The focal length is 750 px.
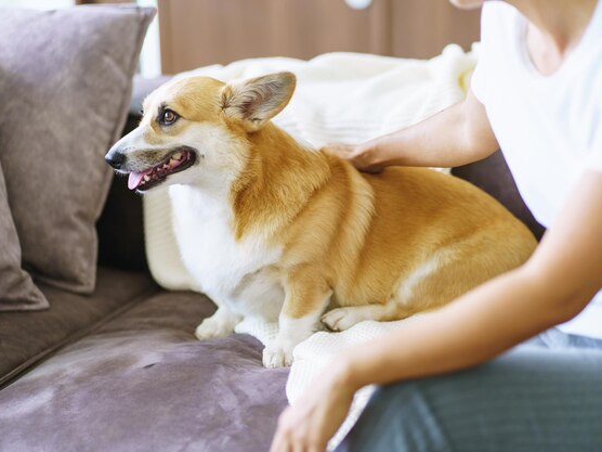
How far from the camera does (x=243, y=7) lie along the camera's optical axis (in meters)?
2.26

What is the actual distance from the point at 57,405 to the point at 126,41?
879mm

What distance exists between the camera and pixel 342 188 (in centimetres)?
142

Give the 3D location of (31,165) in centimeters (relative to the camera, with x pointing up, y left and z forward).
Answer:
(13, 57, 161)

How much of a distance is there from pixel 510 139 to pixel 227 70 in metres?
0.98

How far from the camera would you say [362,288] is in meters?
1.43

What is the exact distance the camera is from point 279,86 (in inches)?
52.2

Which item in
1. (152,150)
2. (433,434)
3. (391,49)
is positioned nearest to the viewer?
(433,434)

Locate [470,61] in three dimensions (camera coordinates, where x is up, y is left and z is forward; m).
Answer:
(0.38, -0.39, 1.72)

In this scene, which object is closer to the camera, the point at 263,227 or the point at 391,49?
the point at 263,227

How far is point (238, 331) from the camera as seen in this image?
4.89 ft

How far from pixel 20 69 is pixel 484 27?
1050mm

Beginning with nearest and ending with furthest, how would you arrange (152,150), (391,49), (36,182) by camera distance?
1. (152,150)
2. (36,182)
3. (391,49)

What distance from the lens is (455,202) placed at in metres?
1.46

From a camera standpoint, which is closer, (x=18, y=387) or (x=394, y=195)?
(x=18, y=387)

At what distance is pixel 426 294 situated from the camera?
1413 mm

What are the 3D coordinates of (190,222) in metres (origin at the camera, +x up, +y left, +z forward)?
(0.01, 0.21, 1.45)

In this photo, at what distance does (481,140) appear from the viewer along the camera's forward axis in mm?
1212

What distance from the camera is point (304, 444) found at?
0.72m

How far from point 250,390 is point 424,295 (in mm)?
428

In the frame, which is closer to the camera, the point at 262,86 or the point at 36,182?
the point at 262,86

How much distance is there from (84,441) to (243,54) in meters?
1.51

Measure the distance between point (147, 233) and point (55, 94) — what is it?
0.37m
